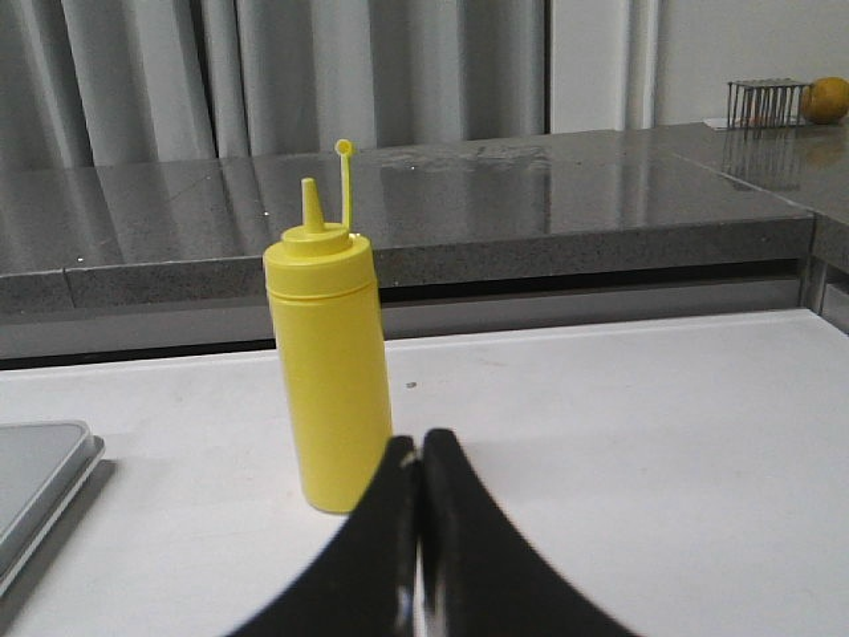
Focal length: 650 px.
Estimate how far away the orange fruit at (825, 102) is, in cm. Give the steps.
True span ~ 6.4 cm
Opposite edges: (825, 77), (825, 122)
Span in pixels = 122 - 77 = 45 px
Depth = focal length * true span / span in pixels = 650 * 6.4 / 45 = 92.4 cm
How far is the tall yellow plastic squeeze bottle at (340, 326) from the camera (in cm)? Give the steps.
True span ~ 5.8 cm
Opposite edges: (276, 337), (379, 320)
Span in pixels = sqrt((379 - 276)**2 + (337 - 320)**2) = 104 px
Depth = focal length * true span / span in pixels = 650 * 5.8 / 104 = 36.2 cm
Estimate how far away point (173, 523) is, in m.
0.396
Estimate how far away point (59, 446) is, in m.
0.427
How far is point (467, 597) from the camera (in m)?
0.068
